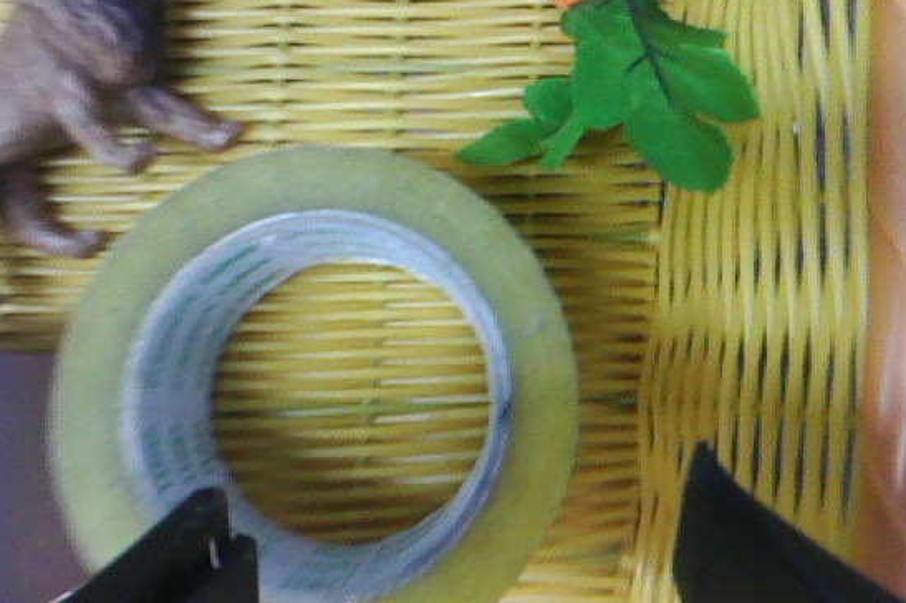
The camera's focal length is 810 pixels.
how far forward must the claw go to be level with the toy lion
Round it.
12 centimeters.
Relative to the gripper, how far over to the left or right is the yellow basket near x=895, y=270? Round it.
Right by 9 centimeters.
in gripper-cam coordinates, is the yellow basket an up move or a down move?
Up.
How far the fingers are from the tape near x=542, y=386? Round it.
6 centimeters.
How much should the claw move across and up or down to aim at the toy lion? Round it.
Left by 10 centimeters / up by 6 centimeters.
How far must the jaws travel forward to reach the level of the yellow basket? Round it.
6 centimeters.
